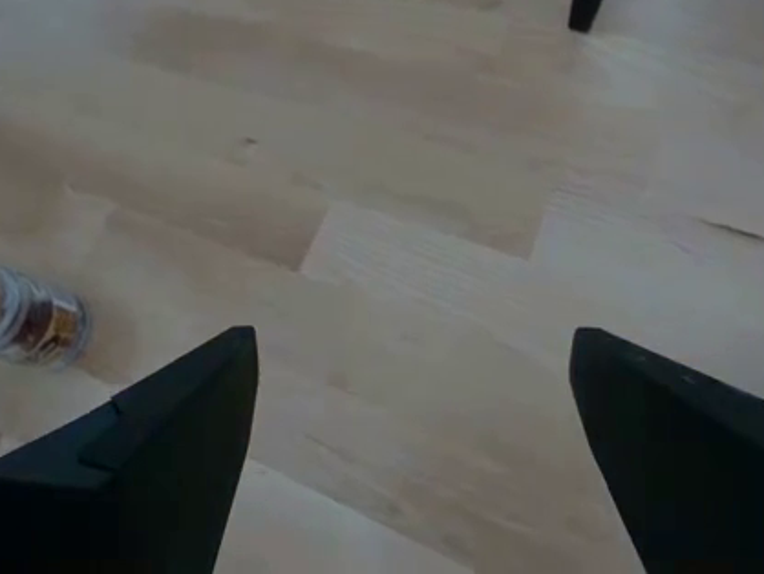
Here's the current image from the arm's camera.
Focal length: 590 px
Which way is the tan-lidded jar at <10, 317> from the gripper, left or right?
Left.
What depth does the camera see the tan-lidded jar at <10, 317> at (millimetres)?
261 millimeters.
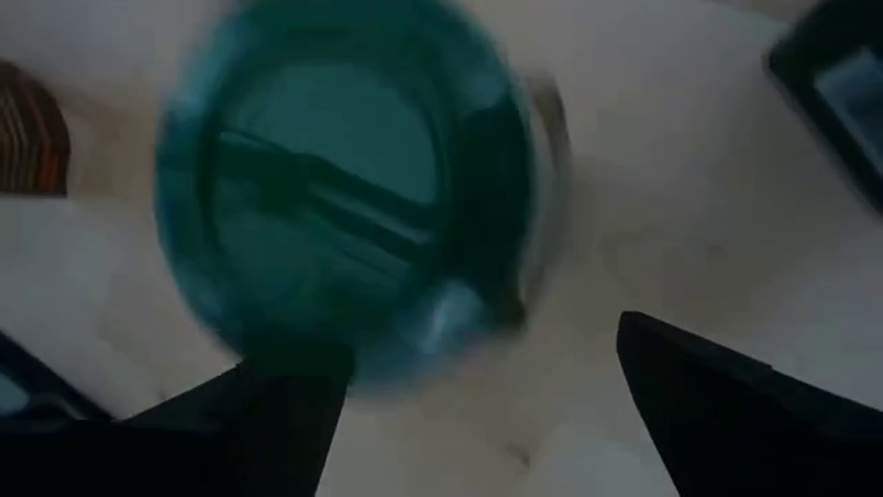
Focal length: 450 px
Which way is the green lid from the gripper, left or right?
Left.
What depth does the camera see the green lid at (millimetres)?
85 millimeters.
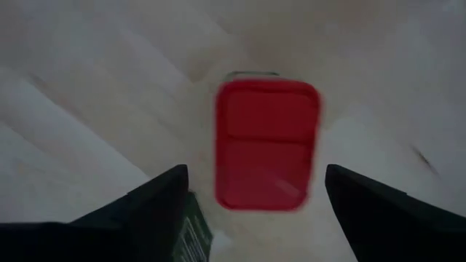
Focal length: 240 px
What depth does the camera see the lid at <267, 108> at (millimetres)?
102 millimeters.
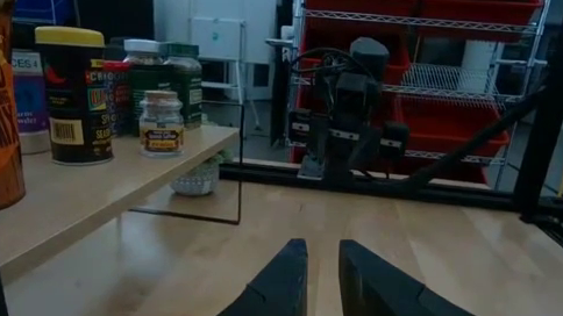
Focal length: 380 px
What depth does the camera see the purple label at (millimetres)?
317 millimeters.
